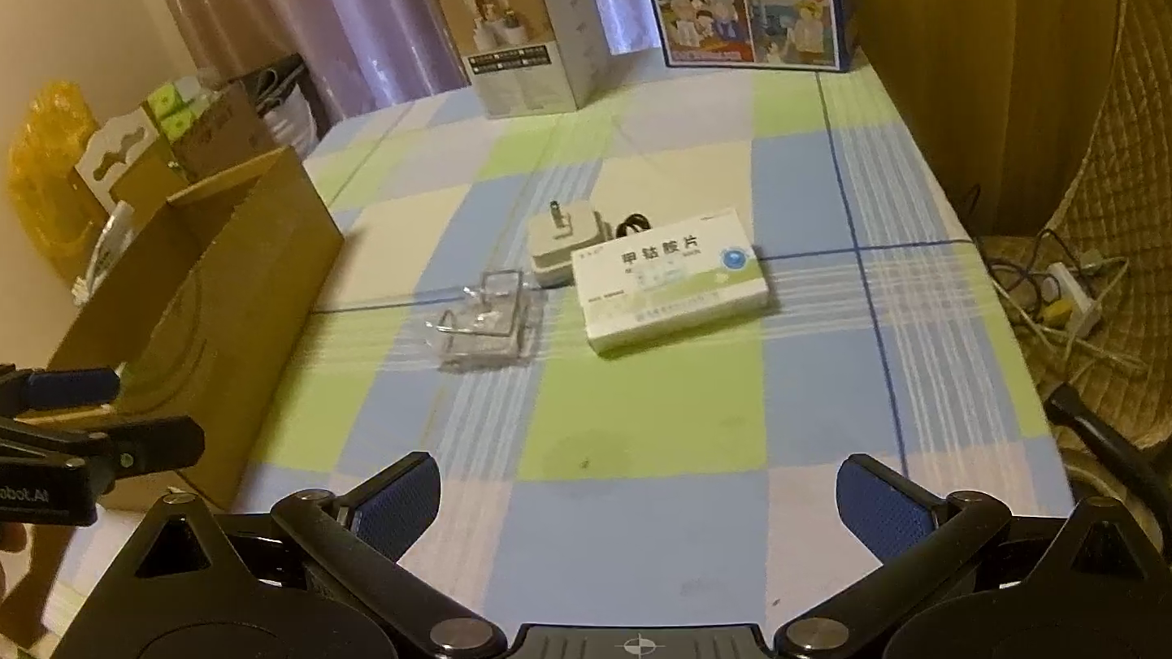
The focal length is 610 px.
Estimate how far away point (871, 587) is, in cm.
6.6
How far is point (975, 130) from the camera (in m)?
0.81
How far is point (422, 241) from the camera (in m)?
0.57
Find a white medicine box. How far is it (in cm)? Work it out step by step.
Pixel: (678, 279)
Edge pixels: (580, 306), (755, 254)
Span in the image = sqrt((755 - 580)**2 + (306 - 254)**2) = 183 px
Actual span ~ 12.2 cm
Depth = focal length * actual span / span in the image = 610 * 12.2 / 183 = 40.7 cm
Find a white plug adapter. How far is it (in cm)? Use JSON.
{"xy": [564, 239], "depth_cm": 46.5}
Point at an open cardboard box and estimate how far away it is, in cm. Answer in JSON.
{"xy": [235, 271], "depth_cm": 42.4}
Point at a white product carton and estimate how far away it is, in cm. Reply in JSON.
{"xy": [527, 32], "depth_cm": 61.7}
